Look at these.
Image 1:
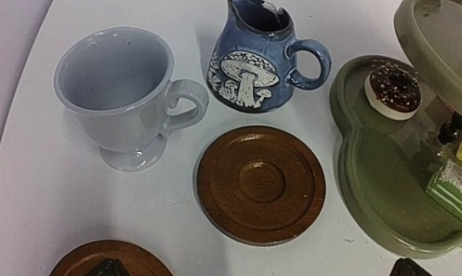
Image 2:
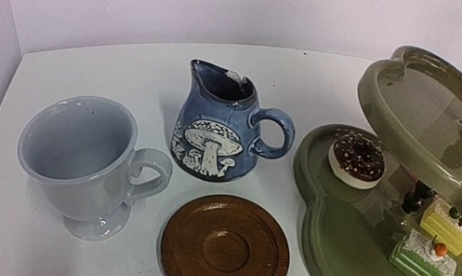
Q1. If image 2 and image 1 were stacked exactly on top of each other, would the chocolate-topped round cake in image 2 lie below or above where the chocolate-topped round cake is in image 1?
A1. Below.

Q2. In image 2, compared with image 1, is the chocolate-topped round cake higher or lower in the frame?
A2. Lower.

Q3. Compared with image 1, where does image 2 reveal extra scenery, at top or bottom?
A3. Top.

